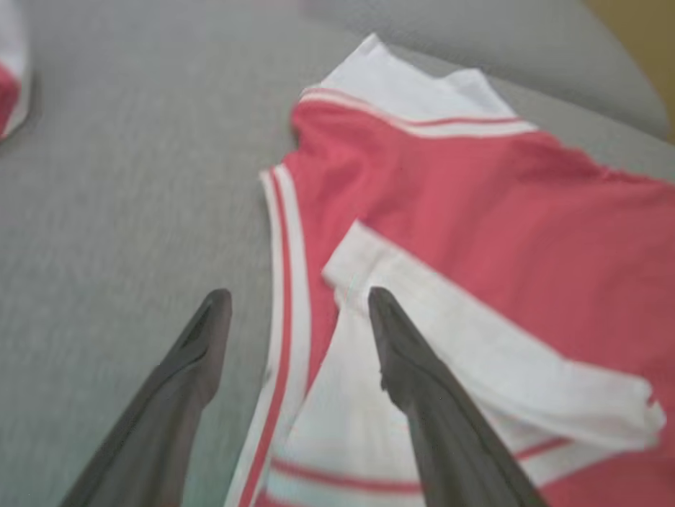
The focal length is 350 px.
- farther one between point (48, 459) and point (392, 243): Point (392, 243).
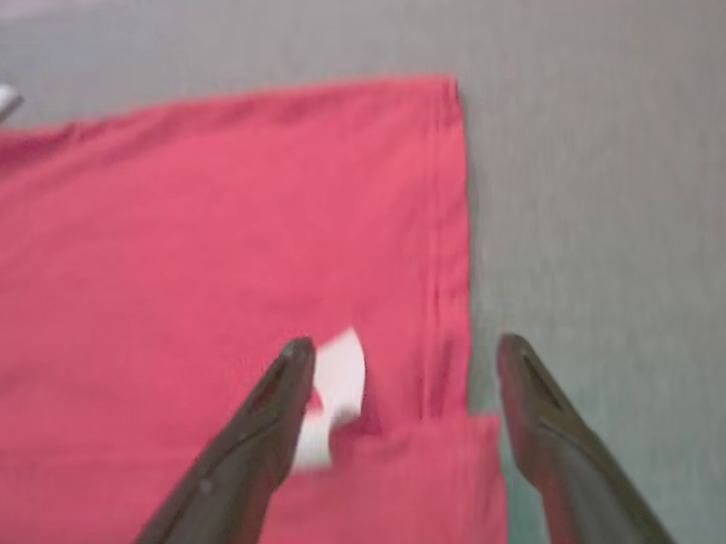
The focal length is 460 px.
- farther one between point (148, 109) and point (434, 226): Point (148, 109).
